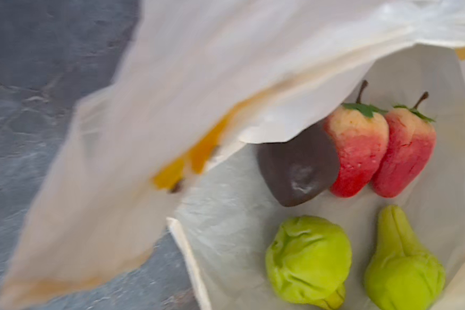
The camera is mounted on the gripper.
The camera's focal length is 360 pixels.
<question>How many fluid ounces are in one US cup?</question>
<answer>8 fluid ounces</answer>
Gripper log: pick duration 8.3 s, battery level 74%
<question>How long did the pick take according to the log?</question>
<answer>8.3 s</answer>
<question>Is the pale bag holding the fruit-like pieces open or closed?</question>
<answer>Open</answer>
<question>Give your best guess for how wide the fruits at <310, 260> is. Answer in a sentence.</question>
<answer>The fruits at <310, 260> is roughly 2.4 in across.</answer>
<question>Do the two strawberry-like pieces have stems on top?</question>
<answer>Yes, they do.</answer>
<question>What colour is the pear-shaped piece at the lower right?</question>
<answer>Yellowish green</answer>
